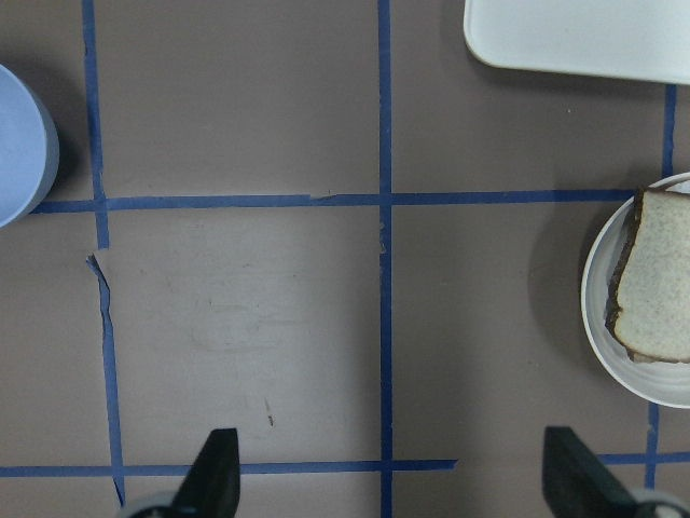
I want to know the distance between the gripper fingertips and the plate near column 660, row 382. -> Estimated at 38.6 cm.
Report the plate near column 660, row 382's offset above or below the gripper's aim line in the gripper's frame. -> You'd move 7.9 cm down.
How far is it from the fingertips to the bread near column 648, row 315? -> About 34.7 cm.
